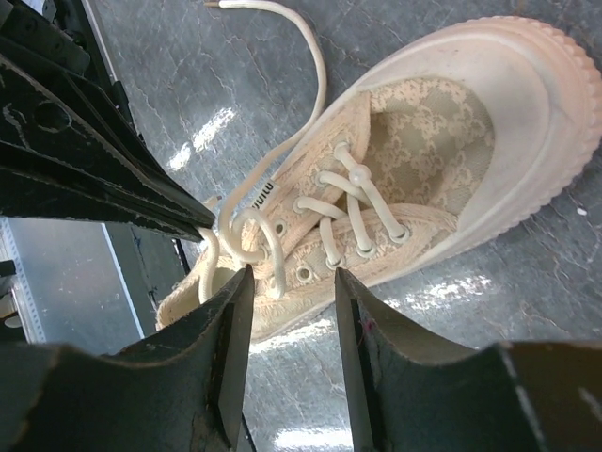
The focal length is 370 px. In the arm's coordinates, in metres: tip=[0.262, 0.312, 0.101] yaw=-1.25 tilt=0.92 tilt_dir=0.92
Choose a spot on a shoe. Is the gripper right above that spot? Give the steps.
Shoe: pixel (465, 131)
Where the gripper would land: (329, 264)
Offset right in the picture ≈ 0.054 m
Offset up in the picture ≈ 0.057 m
Picture right, in the arm's axes = (cos(yaw), sin(yaw)) = (cos(-1.25), sin(-1.25)) = (0.315, -0.949)
Picture up, in the arm's axes = (-sin(yaw), cos(yaw)) = (0.949, 0.315)
Move = offset right * picture right + offset up * picture up = 0.054 * (0.315, -0.949) + 0.057 * (0.949, 0.315) = (0.071, -0.033) m
Target = tip + move = (0.262, 0.312) + (0.071, -0.033) = (0.333, 0.279) m
Length of the move = sqrt(0.071^2 + (-0.033)^2) = 0.078 m
Lined up (within 0.02 m)? 0.078 >= 0.02, so no
